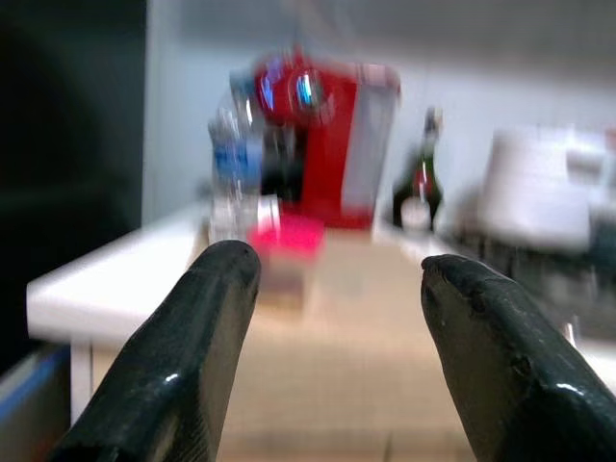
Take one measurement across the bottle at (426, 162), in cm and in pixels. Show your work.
Physical size ≈ 24.0 cm
Endpoints: (409, 230), (439, 111)
Size in the image = sqrt((439 - 409)^2 + (230 - 111)^2) = 123 px
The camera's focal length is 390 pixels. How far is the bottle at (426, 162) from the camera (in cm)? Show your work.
Depth = focal length * physical size / size in the image = 390 * 24.0 / 123 = 76.1 cm
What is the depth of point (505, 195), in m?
0.664
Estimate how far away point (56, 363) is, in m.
0.363
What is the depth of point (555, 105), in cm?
83.9
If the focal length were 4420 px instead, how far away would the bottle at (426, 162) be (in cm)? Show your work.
Depth = focal length * physical size / size in the image = 4420 * 24.0 / 123 = 862.4 cm
